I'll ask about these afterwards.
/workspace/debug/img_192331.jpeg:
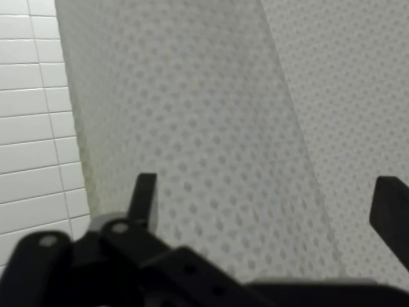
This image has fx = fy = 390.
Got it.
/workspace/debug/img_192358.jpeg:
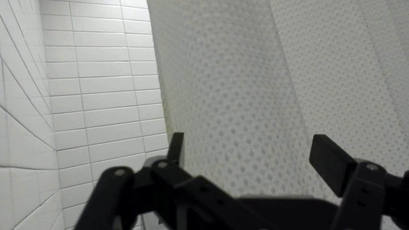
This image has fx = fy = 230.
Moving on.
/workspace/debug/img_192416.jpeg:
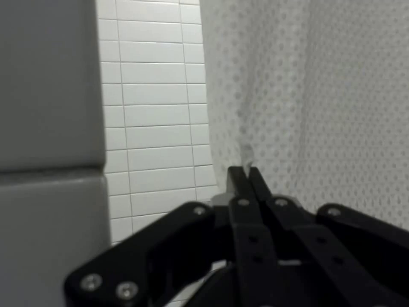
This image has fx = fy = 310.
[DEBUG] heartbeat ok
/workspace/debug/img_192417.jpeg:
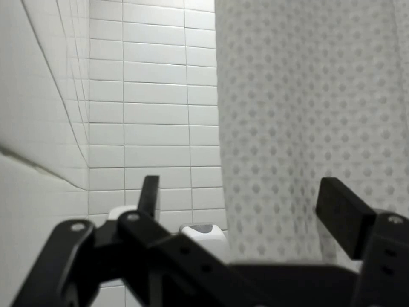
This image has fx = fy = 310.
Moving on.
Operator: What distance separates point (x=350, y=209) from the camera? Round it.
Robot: Maybe 14 cm.
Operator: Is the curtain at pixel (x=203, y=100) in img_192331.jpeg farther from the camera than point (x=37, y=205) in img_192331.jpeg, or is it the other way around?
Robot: Probably point (x=37, y=205) in img_192331.jpeg.
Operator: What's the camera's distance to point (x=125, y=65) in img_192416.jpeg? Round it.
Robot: 113 cm from the camera.
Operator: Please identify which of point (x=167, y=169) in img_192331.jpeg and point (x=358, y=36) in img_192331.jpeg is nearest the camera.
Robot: Pretty sure it's point (x=167, y=169) in img_192331.jpeg.
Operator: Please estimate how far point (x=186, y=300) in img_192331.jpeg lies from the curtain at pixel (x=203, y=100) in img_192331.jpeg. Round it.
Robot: Somewhere around 12 cm.
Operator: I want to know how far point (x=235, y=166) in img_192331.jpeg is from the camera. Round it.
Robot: 19 cm.
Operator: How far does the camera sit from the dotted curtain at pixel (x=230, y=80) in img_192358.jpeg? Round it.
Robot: That's 19 cm.
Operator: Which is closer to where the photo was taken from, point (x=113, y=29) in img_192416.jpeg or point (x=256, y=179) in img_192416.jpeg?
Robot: Looks like point (x=256, y=179) in img_192416.jpeg.
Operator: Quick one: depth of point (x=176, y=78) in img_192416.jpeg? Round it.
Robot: About 119 cm from the camera.
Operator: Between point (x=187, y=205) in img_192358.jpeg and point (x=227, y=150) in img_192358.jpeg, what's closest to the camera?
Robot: Closer: point (x=187, y=205) in img_192358.jpeg
